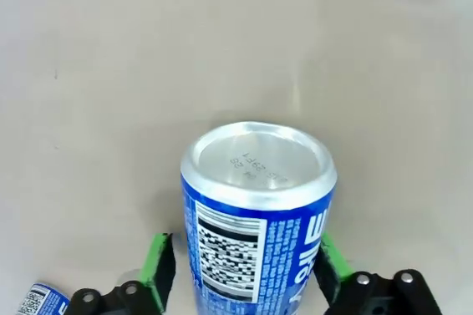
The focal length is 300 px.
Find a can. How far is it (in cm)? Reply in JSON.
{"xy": [259, 180], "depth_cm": 9.3}
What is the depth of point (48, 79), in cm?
11.4
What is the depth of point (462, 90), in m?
0.101
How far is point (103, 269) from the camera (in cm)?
17.6
